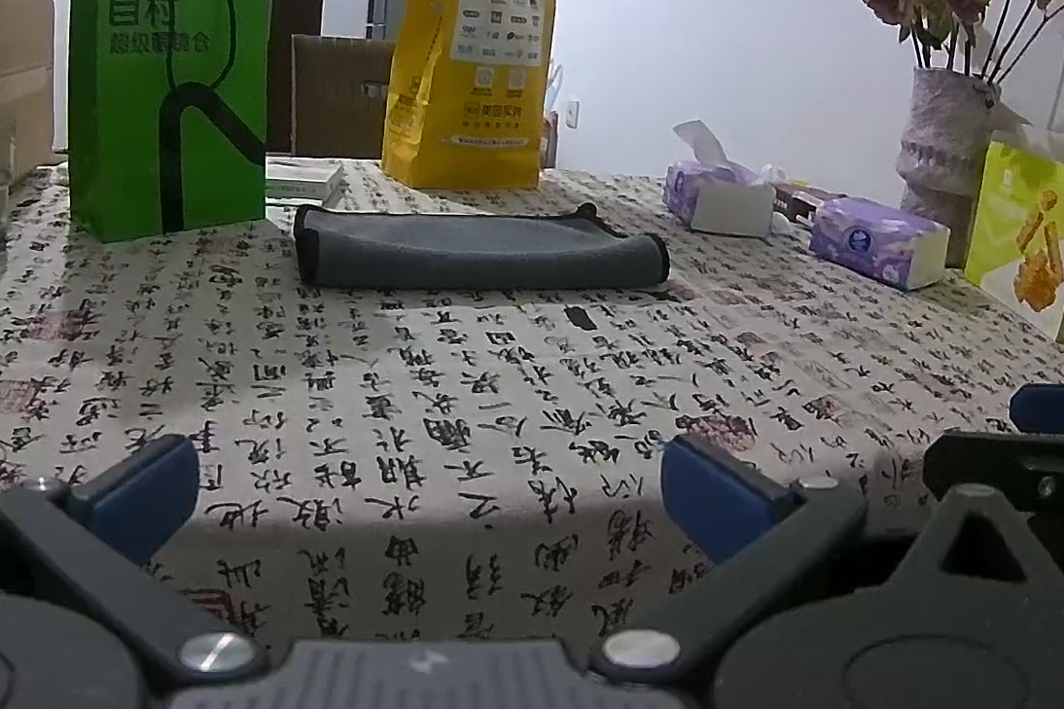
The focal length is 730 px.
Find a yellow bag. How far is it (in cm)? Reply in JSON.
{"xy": [471, 59], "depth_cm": 81.6}
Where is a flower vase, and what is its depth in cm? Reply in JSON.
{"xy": [946, 133], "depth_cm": 70.3}
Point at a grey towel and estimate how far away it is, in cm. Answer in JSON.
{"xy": [340, 248], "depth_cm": 51.4}
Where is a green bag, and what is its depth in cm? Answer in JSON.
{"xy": [168, 11], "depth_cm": 56.7}
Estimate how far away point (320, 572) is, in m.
0.272
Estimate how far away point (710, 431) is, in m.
0.358
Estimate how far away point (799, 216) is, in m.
0.856
